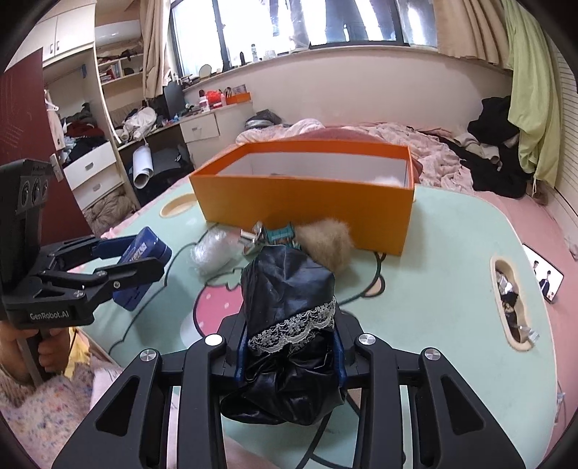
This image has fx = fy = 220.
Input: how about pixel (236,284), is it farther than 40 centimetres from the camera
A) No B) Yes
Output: A
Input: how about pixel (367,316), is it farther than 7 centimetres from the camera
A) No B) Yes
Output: B
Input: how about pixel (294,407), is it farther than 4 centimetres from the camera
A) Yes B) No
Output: A
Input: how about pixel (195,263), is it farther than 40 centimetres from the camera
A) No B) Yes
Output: A
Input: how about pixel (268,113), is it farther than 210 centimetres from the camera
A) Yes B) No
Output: B
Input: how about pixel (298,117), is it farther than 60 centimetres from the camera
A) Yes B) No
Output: A
